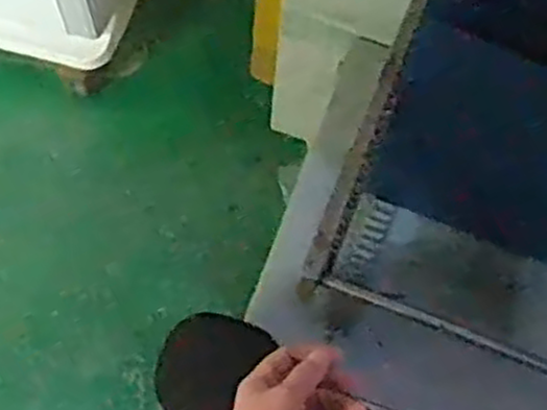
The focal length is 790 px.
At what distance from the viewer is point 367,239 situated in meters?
0.953

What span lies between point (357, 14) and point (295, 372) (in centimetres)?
59.0

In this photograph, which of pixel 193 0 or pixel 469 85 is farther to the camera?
pixel 193 0

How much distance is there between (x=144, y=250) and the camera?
159.6cm

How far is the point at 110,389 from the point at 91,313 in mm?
154

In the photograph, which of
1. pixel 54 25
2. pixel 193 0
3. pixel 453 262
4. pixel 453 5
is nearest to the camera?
pixel 453 5

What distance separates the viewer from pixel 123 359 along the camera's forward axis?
58.65 inches

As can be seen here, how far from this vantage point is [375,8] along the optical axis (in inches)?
40.50

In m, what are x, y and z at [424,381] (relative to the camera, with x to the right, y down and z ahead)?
(0.170, 0.198, 0.893)

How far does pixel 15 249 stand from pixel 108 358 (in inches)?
12.84

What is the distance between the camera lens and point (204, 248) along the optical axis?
1.596 m

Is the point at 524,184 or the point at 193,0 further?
the point at 193,0

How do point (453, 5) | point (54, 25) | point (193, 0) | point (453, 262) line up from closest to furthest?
1. point (453, 5)
2. point (453, 262)
3. point (54, 25)
4. point (193, 0)

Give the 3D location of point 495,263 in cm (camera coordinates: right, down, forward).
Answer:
(26.8, 7.0, 95.0)

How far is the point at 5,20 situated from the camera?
1.578 m

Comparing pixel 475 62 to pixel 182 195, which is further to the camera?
pixel 182 195

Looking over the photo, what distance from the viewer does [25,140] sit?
1.644 metres

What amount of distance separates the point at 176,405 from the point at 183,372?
0.031 metres

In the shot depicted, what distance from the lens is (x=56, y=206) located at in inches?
64.82

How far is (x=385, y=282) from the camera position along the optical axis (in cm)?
95.4

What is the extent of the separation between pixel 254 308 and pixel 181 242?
2.233ft

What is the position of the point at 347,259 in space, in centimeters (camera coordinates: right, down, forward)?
(8.9, 6.5, 95.3)

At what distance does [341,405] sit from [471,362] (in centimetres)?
28.7
